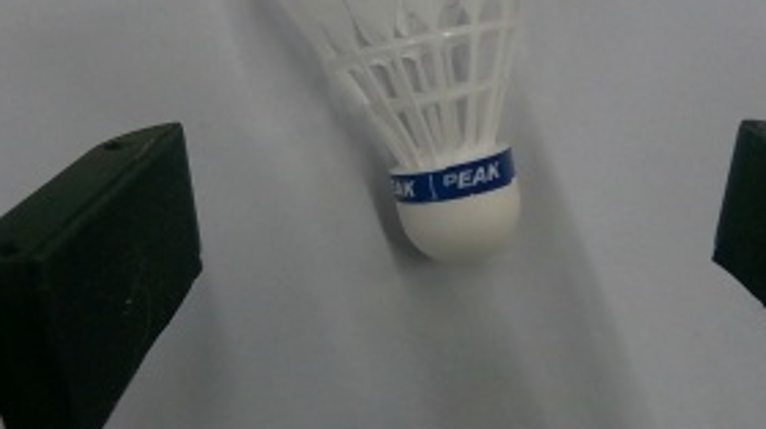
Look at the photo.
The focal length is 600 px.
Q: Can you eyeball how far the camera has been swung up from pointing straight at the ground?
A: 3 deg
